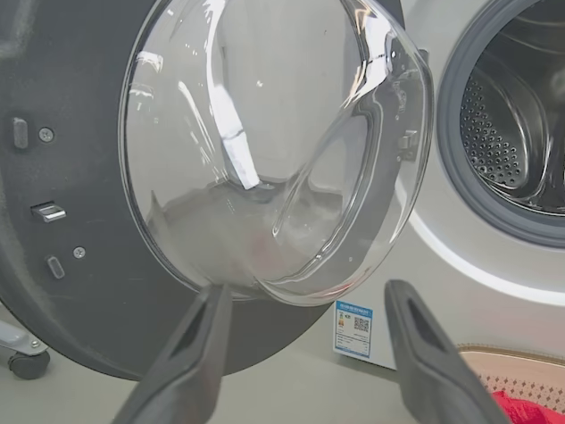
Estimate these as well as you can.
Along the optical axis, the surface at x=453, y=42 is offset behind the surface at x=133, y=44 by 26.5 cm.
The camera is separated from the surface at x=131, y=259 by 30.9 cm.
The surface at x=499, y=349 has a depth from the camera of 62.7 cm.
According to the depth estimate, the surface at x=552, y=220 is 55.8 cm from the camera.
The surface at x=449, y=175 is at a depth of 59.8 cm.
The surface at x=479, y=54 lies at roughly 52.6 cm from the camera.
